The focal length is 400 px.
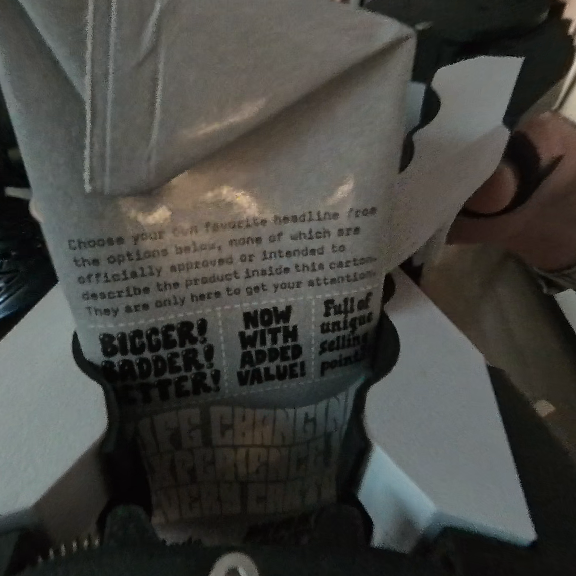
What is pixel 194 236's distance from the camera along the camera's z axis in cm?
7.7

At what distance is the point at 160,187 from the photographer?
0.236 ft

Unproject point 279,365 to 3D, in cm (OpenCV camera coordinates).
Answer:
(-0.3, 1.8, 9.3)

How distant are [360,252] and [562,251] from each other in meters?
0.194

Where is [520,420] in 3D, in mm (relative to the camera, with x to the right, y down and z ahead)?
(41, 24, 79)

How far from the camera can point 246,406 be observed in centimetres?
9.5

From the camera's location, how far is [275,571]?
1.93 inches

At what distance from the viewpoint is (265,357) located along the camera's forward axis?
9.2 centimetres

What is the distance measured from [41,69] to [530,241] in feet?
0.761

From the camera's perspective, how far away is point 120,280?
75mm

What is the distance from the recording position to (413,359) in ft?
0.298

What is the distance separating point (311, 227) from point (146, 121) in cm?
3.7

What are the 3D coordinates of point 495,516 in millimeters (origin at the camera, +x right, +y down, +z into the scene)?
(30, 34, 63)

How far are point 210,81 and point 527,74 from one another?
119 millimetres

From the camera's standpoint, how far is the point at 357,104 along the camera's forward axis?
0.079 m

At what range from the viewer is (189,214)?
7.6cm
